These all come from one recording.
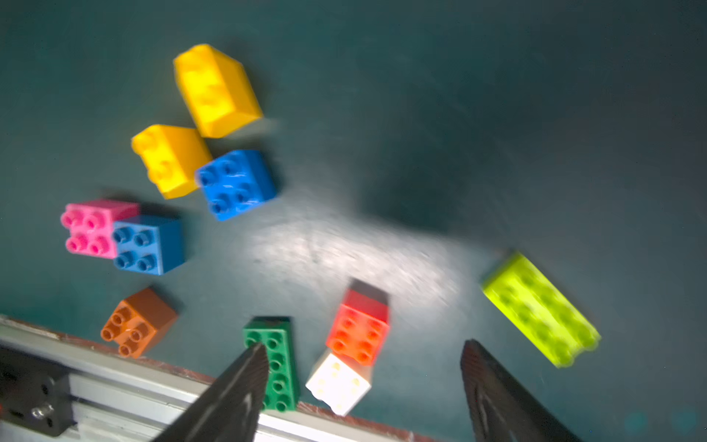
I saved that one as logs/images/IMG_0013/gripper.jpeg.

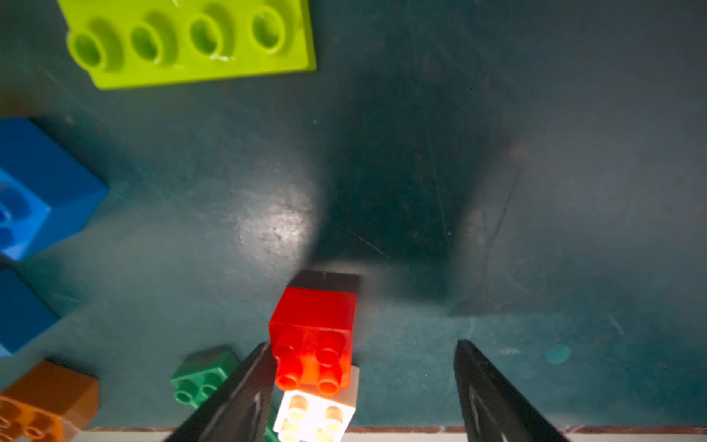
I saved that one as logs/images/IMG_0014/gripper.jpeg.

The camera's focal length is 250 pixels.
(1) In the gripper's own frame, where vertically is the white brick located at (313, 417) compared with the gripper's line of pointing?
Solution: Approximately 35 millimetres down.
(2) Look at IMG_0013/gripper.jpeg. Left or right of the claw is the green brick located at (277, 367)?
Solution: I'm going with left.
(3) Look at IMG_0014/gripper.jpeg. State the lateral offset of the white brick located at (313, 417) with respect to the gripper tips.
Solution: Approximately 19 millimetres left.
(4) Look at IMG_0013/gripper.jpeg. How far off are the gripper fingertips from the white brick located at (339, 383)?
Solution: 92 millimetres away.
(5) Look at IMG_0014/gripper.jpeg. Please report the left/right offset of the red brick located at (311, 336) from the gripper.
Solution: 17 millimetres left.
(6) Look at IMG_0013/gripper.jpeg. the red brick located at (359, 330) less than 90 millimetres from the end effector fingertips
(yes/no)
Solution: Yes.
